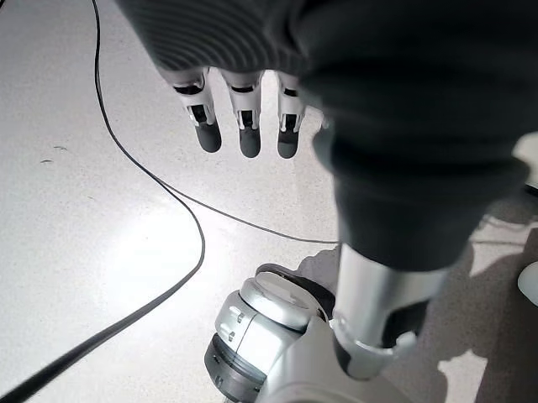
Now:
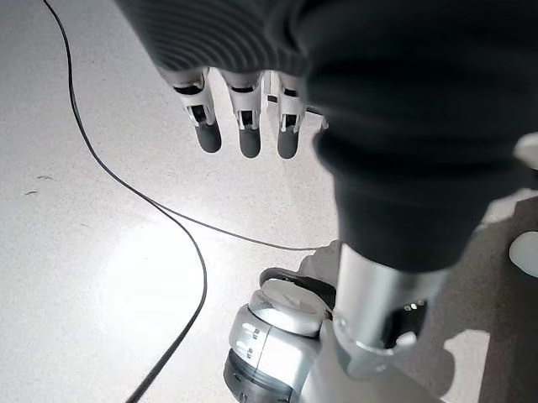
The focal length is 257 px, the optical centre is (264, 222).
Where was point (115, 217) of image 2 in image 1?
[122, 194]
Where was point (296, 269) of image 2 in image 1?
[294, 269]
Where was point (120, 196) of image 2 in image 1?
[130, 174]
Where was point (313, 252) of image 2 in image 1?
[314, 253]
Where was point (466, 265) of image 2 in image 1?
[471, 288]
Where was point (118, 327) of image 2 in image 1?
[110, 302]
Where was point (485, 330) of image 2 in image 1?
[483, 357]
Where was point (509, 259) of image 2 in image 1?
[517, 288]
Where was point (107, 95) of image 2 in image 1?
[130, 74]
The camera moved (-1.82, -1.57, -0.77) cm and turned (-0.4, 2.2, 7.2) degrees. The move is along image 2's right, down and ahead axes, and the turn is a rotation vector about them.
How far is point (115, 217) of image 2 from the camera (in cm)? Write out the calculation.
Same point in image 1: (122, 194)
Lens distortion: small
With the camera's turn undone = (122, 194) rotated by (0.4, -2.2, -7.2) degrees = (106, 211)
Shift in x = 106 - 115 = -9 px, too small to triangulate
Estimated depth: about 66.7 cm
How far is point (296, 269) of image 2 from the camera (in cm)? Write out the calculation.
Same point in image 1: (294, 269)
Lens distortion: small
With the camera's turn undone = (294, 269) rotated by (0.4, -2.2, -7.2) degrees = (290, 263)
Shift in x = 290 - 296 = -6 px, too small to triangulate
Estimated depth: about 61.6 cm
